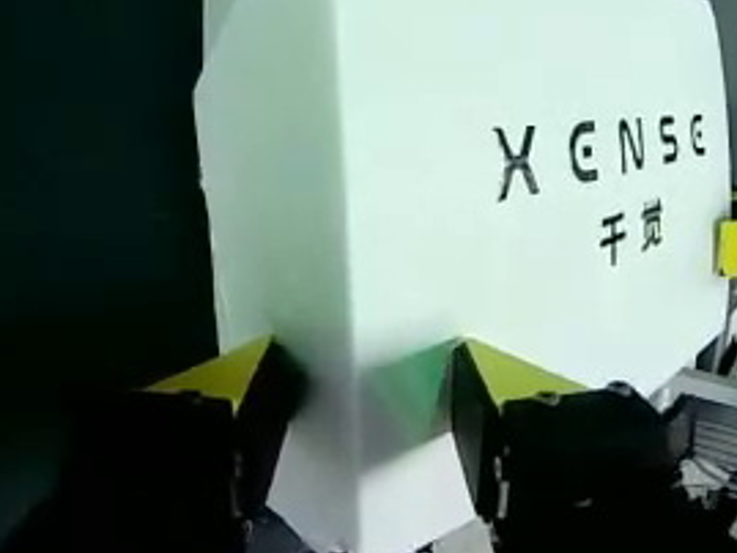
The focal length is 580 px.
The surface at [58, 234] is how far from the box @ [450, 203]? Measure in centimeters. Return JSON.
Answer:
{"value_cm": 7.9}
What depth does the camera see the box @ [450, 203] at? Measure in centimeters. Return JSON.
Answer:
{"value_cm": 10.8}
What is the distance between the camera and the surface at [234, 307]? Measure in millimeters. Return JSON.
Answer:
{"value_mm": 124}
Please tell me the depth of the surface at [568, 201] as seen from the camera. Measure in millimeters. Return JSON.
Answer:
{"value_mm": 133}
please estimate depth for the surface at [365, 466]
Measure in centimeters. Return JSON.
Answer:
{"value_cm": 10.8}
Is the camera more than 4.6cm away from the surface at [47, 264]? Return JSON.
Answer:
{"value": true}
